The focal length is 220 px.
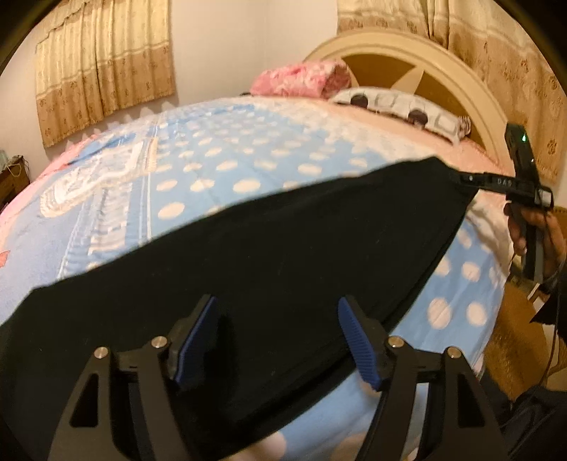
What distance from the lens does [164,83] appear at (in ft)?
4.647

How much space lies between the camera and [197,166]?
296 millimetres

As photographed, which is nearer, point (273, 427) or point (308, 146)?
point (273, 427)

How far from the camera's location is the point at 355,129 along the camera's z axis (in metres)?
0.489

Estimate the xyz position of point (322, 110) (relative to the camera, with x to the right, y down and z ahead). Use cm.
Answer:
(16.2, -46.9, 65.7)

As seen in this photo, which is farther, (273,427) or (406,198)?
(406,198)

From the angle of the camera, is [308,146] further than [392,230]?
Yes

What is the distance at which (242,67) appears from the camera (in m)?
1.702

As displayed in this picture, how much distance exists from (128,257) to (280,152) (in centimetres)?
26.5

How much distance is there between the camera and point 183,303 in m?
0.124

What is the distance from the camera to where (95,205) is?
0.765ft

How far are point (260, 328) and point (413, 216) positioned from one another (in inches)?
7.57

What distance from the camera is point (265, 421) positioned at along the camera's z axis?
8.6 cm

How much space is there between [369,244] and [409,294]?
0.179 feet

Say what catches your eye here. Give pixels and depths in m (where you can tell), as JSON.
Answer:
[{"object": "bed", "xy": [248, 149], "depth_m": 0.332}, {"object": "headboard", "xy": [400, 46]}]

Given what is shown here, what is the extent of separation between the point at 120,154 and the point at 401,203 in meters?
0.581

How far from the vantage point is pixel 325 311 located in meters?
0.126

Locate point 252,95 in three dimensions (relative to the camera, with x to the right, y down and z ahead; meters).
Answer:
(-0.154, -0.919, 1.135)
